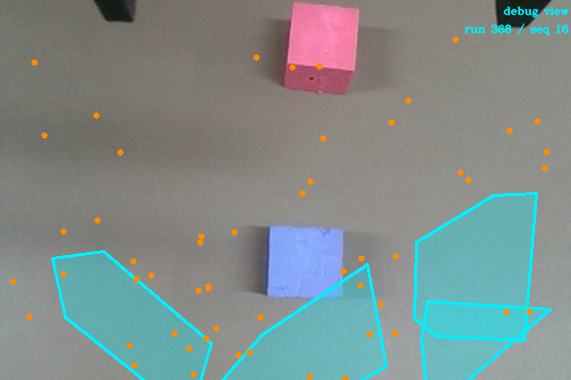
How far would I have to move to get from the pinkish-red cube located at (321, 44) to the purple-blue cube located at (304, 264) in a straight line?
about 19.4 centimetres
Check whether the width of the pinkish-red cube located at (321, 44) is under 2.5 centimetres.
no
